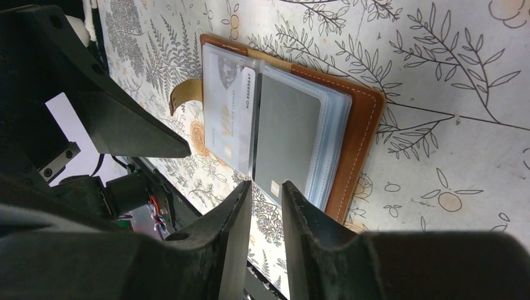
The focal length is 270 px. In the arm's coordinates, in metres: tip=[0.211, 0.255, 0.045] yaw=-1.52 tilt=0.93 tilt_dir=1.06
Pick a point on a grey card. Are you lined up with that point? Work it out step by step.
Grey card: pixel (289, 109)
Going straight down, the gripper lands at: (299, 170)
Gap right in the picture ≈ -0.010 m
Gap up in the picture ≈ 0.036 m
Picture right, in the arm's axes = (cos(yaw), sin(yaw)) = (cos(-1.52), sin(-1.52)) = (0.051, -0.999)
Picture up, in the arm's axes = (-sin(yaw), cos(yaw)) = (0.999, 0.051)
Move = gap right × picture right + gap up × picture up = -0.010 × (0.051, -0.999) + 0.036 × (0.999, 0.051) = (0.035, 0.012) m
Goal = tip + move = (0.211, 0.255) + (0.035, 0.012) = (0.246, 0.267) m
Distance to move = √(0.035² + 0.012²) = 0.037 m
Lined up (within 0.02 m)? 0.037 ≥ 0.02, so no
